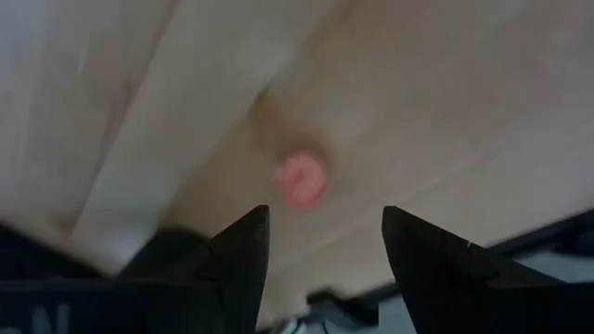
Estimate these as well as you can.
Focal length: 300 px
Can you tell how far the point at [117, 231] is from the camera?
a) 238mm
b) 341mm
c) 698mm
d) 488mm

a

i need the depth for the point at [206, 314]
a) 52mm
b) 99mm
c) 14mm
d) 27mm

a

Measure how far the point at [242, 40] and the point at [206, 314] are from each other.
a) 106mm
b) 58mm
c) 195mm

a

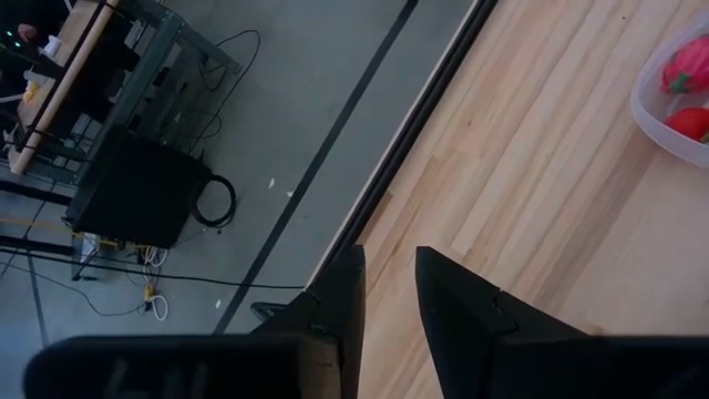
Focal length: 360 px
Can you tell how far the point at [93, 128] is from the camera?
a) 465mm
b) 2159mm
c) 4650mm
d) 1003mm

b

i need the depth for the point at [312, 82]
a) 4669mm
b) 2141mm

b

Measure how far the point at [123, 113] and the point at [312, 82] are from each other.
a) 1122mm
b) 763mm

a

